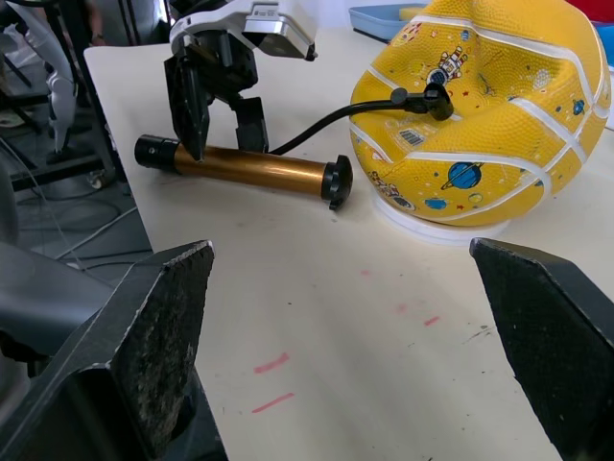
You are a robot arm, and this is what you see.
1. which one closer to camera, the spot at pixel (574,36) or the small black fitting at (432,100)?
The spot at pixel (574,36).
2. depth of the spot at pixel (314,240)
About 288 millimeters.
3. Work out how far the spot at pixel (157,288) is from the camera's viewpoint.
About 69 millimeters.
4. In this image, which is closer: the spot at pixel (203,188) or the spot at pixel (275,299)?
The spot at pixel (275,299).
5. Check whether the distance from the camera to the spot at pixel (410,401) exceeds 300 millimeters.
No.
